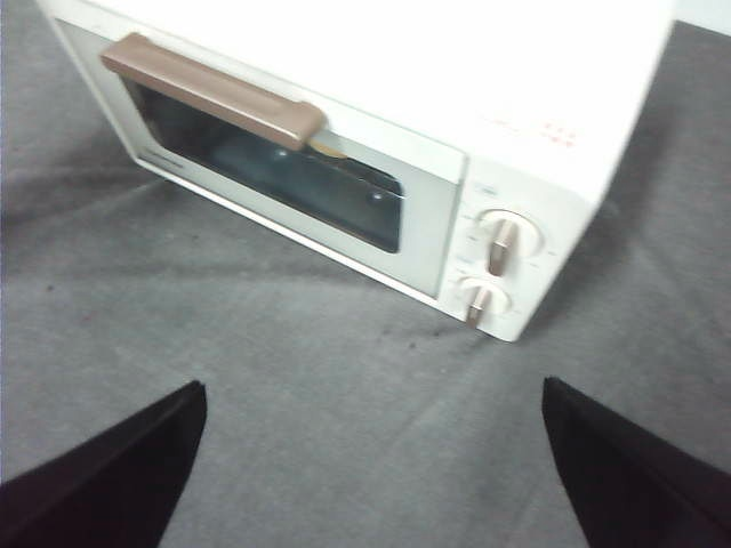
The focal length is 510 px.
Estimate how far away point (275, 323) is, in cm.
42.1
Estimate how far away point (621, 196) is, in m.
0.49
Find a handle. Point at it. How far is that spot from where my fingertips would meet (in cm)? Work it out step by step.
Where the fingertips would meet: at (378, 396), depth ≈ 12.3 cm
Handle: at (288, 122), depth ≈ 27.1 cm
Forward = object depth - fingertip depth = 27.1 - 12.3 = 14.8 cm
Right of the fingertips ≈ -4.6 cm
Down from the fingertips ≈ -10.8 cm
Straight-line distance = √(forward² + right² + down²) = √(14.8² + (-4.6)² + (-10.8)²) = 18.9 cm
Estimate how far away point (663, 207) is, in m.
0.48
